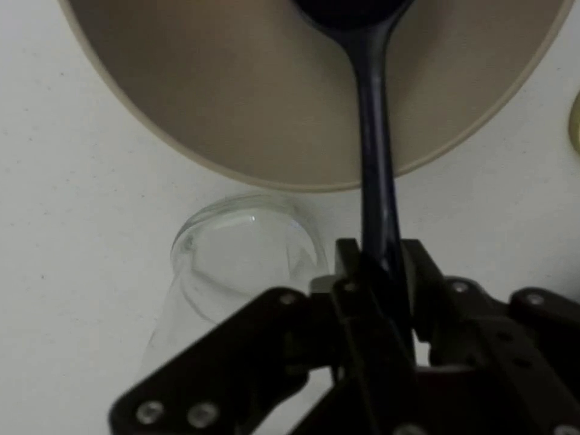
The dark spoon near <376, 133> appears at a camera distance of 150 mm.
The distance between the lens and pixel <307, 110> is 179 mm.
The actual distance between pixel <504, 251> and the dark spoon near <376, 133> is close to 167 mm.
The range from the camera to pixel <12, 212> is 250 mm.
